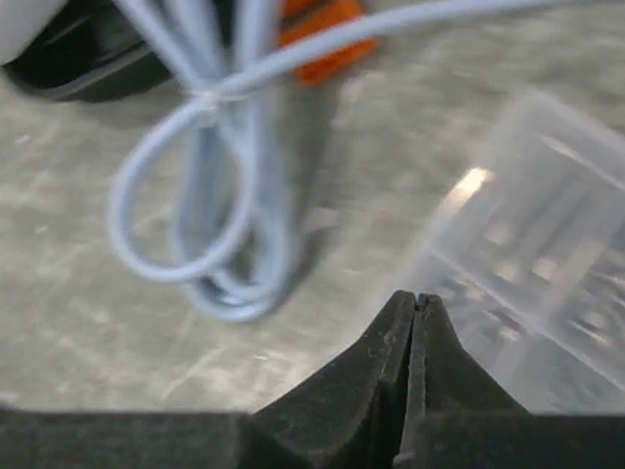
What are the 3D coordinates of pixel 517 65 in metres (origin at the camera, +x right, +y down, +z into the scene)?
(0.083, -0.069, 0.250)

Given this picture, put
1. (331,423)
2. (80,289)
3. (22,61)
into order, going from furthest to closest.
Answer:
(80,289)
(22,61)
(331,423)

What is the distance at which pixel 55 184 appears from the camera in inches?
12.84

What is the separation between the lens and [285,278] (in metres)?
0.26

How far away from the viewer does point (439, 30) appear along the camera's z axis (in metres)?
0.26

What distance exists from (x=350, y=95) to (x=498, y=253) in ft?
0.30

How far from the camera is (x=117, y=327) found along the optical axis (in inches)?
12.24

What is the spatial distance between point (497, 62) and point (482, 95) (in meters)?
0.01

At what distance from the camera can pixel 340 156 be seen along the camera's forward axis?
275 mm

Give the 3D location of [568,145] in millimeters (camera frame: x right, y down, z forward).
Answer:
(101, -35, 241)

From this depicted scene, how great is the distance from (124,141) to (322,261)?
0.11 m

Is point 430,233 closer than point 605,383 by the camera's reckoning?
No

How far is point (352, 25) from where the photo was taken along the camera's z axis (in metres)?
0.23

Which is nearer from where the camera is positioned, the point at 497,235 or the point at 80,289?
the point at 497,235

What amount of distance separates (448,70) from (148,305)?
16.8cm

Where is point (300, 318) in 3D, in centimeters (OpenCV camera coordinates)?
(-0.4, 3.6, 27.9)

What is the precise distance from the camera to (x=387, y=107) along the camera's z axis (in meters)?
0.27

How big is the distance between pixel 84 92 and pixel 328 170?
106 millimetres

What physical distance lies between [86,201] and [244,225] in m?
0.11

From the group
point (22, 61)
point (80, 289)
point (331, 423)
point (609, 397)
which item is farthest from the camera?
point (80, 289)

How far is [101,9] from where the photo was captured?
0.945 feet

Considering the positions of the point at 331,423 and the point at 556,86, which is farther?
the point at 556,86

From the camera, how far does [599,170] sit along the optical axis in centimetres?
23.6
